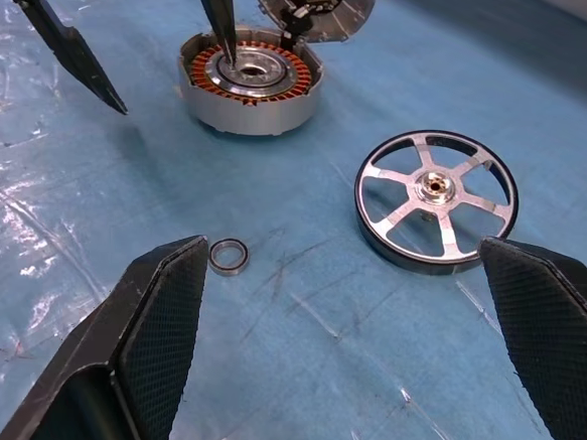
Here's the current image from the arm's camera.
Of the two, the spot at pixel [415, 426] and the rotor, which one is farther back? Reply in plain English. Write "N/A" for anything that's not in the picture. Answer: In this photo, of the spot at pixel [415, 426] and the rotor, the more distant one is the rotor.
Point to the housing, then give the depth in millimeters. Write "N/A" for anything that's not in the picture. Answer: [248, 80], 249 millimetres
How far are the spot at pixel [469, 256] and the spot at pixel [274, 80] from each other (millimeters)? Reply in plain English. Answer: The spot at pixel [469, 256] and the spot at pixel [274, 80] sit about 158 millimetres from each other.
